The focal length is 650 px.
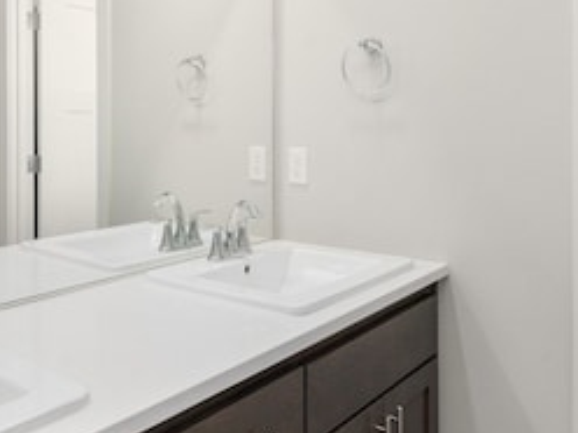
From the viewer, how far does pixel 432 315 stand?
178 cm

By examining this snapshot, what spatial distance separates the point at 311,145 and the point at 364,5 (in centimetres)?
46

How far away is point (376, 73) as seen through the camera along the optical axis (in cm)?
184

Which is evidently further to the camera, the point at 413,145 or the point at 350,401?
the point at 413,145

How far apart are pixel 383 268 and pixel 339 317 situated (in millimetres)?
371

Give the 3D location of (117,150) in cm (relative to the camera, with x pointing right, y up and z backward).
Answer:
(-45, 18, -169)

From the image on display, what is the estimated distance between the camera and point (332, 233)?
6.59ft

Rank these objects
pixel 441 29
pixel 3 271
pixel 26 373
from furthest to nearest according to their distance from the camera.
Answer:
pixel 441 29 > pixel 3 271 > pixel 26 373

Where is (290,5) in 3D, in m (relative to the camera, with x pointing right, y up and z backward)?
(0.00, 0.68, -1.99)

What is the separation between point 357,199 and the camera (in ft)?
6.35

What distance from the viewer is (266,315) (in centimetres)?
136

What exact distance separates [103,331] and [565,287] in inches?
42.3

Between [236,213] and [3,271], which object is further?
[236,213]

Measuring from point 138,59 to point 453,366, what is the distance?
46.7 inches

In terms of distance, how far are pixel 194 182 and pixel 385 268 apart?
61 centimetres

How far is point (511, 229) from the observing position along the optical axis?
5.46 ft

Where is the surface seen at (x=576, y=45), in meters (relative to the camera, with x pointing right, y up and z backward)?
(0.68, 0.41, -1.49)

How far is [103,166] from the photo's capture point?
5.43 feet

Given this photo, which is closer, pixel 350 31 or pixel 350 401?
pixel 350 401

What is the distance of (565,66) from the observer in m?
1.53

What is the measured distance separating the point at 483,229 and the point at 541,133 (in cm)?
29

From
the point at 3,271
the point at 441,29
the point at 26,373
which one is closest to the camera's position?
the point at 26,373

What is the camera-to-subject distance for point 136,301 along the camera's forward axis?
1.46 m
